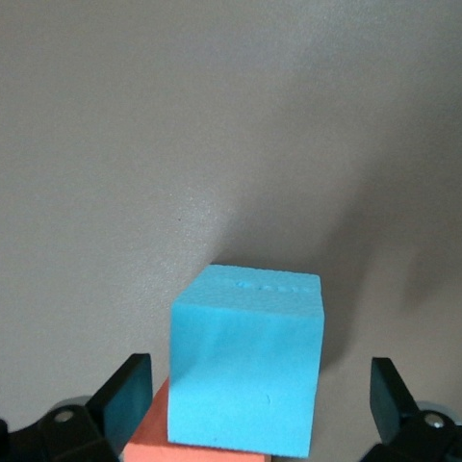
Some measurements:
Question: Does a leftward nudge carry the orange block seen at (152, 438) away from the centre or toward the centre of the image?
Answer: away from the centre

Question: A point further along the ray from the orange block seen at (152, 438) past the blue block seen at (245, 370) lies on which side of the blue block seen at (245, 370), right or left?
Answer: right

